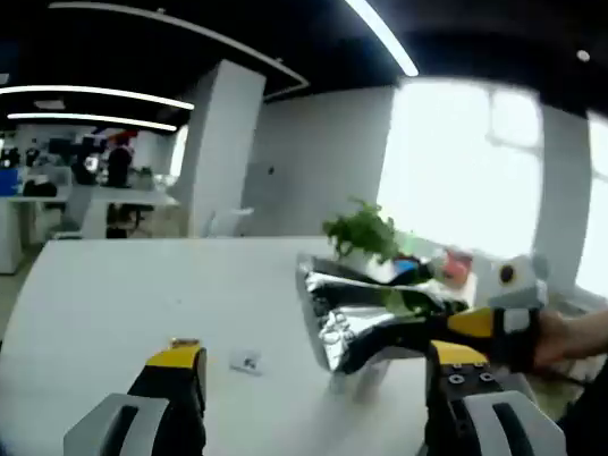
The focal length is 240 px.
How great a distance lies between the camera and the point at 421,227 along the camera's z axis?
7.727ft

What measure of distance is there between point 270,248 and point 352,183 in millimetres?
1918

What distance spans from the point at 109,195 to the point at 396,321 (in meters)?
2.898

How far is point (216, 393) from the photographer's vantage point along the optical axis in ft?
0.996

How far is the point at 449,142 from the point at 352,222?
1.873 metres

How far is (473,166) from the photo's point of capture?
77.12 inches

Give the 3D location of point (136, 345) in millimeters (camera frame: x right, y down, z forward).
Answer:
(-327, 221, 342)

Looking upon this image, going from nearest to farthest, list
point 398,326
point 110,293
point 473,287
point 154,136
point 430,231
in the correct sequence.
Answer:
point 398,326, point 110,293, point 473,287, point 430,231, point 154,136

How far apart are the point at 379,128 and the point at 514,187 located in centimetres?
169.1

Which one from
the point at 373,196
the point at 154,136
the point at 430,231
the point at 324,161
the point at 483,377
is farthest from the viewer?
the point at 154,136

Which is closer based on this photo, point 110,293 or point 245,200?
point 110,293

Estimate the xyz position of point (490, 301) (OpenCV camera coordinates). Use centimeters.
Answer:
(22.9, 8.8, 22.1)

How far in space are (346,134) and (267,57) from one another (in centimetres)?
148.1

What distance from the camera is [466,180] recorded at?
202.0 centimetres

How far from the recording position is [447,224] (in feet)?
7.126

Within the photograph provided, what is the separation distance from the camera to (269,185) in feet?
12.308

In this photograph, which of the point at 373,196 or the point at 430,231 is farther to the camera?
the point at 373,196

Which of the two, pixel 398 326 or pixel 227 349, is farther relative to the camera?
pixel 227 349

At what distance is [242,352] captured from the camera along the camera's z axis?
429 millimetres

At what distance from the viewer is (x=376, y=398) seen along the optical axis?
1.144 ft

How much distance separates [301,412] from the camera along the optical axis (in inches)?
11.93

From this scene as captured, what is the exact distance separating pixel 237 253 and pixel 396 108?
8.288 ft

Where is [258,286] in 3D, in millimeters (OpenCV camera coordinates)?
(-151, 189, 762)
